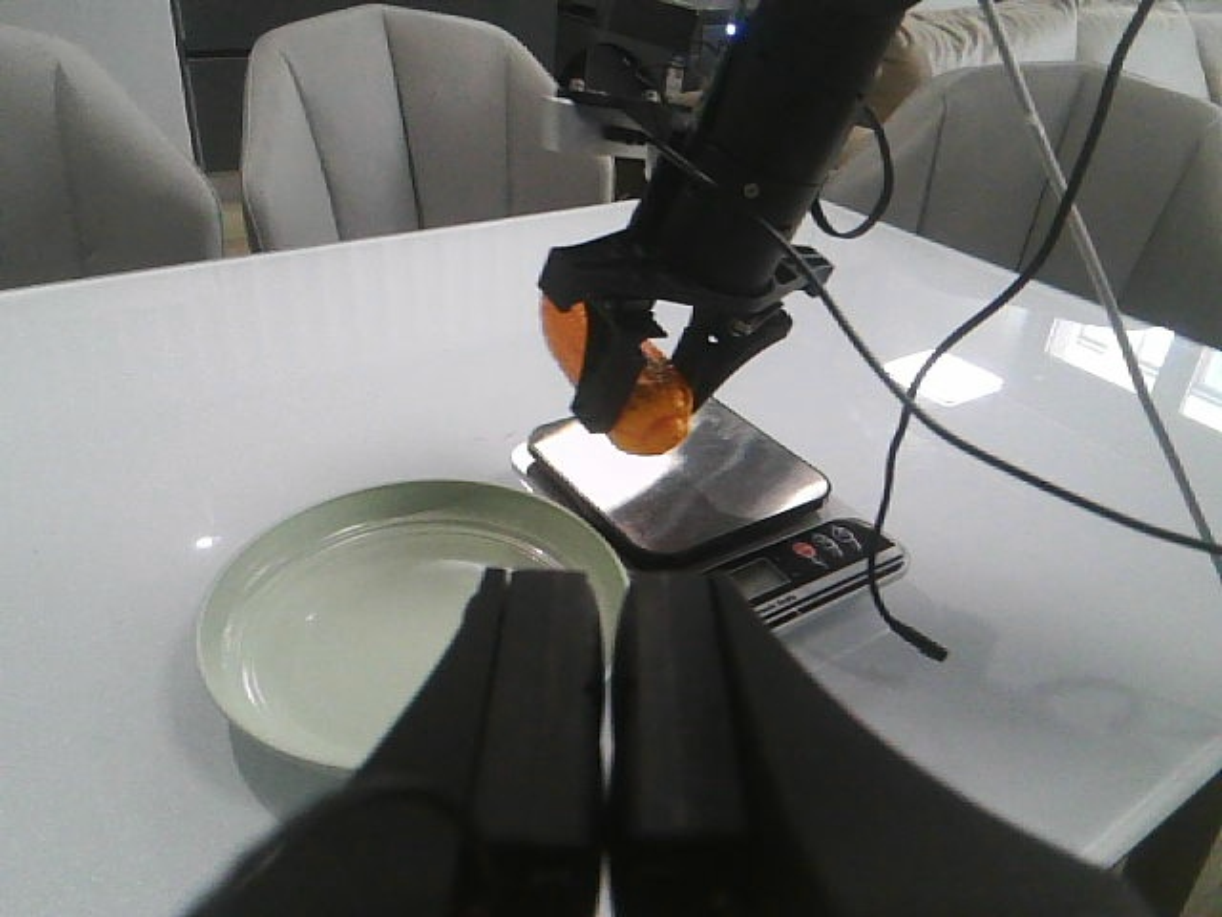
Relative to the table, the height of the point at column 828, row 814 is 27.0 centimetres.
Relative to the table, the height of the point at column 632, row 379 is 13.9 centimetres.
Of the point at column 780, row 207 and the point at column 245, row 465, the point at column 780, row 207 is higher.
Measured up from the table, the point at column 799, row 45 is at 27.9 centimetres.
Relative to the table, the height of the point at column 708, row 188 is 22.5 centimetres.
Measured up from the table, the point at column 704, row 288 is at 18.5 centimetres.
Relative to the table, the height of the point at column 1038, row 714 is 0.0 centimetres.
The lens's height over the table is 32.6 centimetres.
